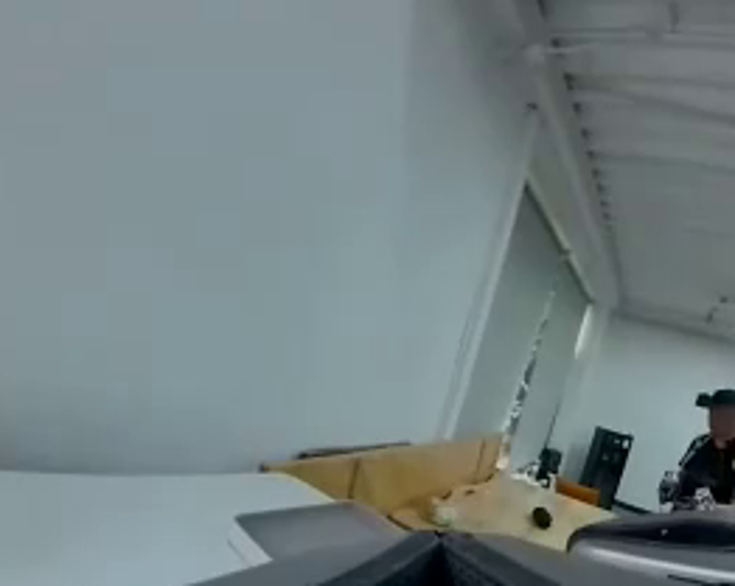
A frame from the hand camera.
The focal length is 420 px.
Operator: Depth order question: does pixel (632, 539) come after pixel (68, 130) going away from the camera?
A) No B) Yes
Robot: A) No
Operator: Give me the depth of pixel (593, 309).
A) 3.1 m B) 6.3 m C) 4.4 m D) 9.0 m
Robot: C) 4.4 m
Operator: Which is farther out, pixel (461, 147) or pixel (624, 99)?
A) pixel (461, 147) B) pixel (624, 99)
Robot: B) pixel (624, 99)
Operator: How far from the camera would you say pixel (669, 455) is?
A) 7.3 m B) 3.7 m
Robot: B) 3.7 m
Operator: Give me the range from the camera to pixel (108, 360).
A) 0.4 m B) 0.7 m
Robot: B) 0.7 m
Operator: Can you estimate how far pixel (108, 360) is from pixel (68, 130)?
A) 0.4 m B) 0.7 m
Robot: A) 0.4 m
